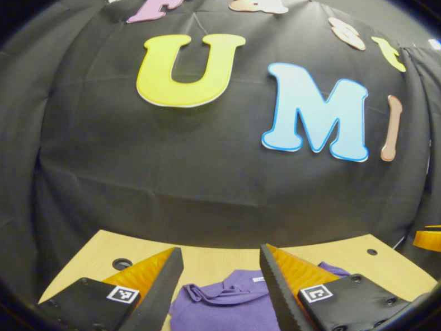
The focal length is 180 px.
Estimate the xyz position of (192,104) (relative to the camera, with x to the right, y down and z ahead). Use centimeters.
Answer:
(-8.4, -21.2, 50.9)

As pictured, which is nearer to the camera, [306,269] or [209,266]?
[306,269]

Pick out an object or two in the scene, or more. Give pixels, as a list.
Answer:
- wooden table (386, 267)
- purple garment (224, 323)

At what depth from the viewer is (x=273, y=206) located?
534mm

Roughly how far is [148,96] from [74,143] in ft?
1.20

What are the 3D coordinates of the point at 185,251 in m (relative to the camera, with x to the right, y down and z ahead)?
(-0.113, 0.313, 0.505)

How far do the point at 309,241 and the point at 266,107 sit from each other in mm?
570

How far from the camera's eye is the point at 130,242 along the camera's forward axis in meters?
0.49

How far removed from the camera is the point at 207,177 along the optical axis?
52.7 cm

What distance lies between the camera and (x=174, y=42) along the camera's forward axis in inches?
19.15

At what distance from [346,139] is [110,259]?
0.86 m

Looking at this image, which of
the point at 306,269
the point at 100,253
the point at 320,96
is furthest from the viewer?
the point at 320,96

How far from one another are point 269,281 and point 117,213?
24.49 inches

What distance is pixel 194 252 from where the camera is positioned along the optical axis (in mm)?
509

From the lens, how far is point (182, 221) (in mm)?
544

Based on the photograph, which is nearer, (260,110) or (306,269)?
(306,269)

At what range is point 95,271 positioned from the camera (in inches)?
11.97

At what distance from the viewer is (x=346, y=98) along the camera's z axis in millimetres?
475
